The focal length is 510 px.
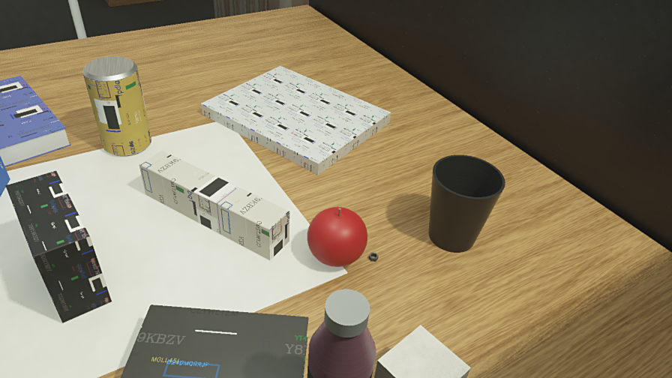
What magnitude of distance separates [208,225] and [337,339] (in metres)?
0.312

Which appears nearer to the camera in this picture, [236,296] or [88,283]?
[88,283]

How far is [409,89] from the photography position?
91.8 cm

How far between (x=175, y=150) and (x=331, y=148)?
223 millimetres

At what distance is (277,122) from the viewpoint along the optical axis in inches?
30.17

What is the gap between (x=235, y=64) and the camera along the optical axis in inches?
37.45

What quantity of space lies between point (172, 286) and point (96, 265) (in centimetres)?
8.5

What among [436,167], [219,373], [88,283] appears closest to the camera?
[219,373]

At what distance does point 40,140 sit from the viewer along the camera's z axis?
0.694 metres

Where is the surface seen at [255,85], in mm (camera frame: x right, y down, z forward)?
(-134, -172, 850)

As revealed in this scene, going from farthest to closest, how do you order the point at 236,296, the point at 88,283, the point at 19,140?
1. the point at 19,140
2. the point at 236,296
3. the point at 88,283

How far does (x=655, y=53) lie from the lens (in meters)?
0.588

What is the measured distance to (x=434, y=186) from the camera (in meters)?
0.568

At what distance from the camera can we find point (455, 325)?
1.724 feet

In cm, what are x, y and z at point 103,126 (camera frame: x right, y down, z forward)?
(-30.8, -8.3, 67.9)

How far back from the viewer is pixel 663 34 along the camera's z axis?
57.5 centimetres

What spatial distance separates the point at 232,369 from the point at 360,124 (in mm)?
441

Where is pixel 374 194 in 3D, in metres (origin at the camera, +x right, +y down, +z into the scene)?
(0.052, 0.008, 0.682)

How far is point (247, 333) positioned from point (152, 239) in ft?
0.649

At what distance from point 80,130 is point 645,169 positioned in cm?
77.5

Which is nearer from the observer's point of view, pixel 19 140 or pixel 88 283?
pixel 88 283

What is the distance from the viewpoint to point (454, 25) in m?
0.845

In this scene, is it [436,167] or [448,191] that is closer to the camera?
[448,191]
